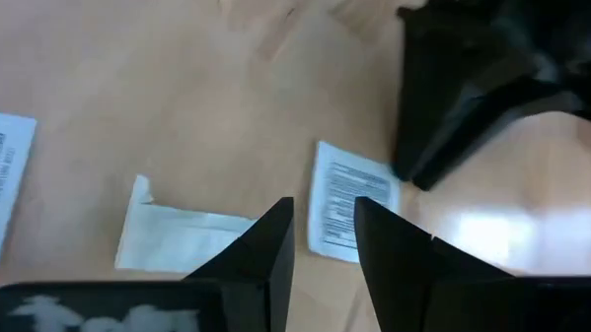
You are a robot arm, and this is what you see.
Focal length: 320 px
further back: pixel (428, 184) or pixel (367, 232) = Pixel (428, 184).
pixel (360, 321) depth value = 5.6 in.
nearer to lens (pixel (184, 304) / pixel (566, 138)) = Pixel (184, 304).
distance camera to pixel (12, 1) = 4.2 in.
sensor-to-pixel (358, 54) distance = 6.8 in.
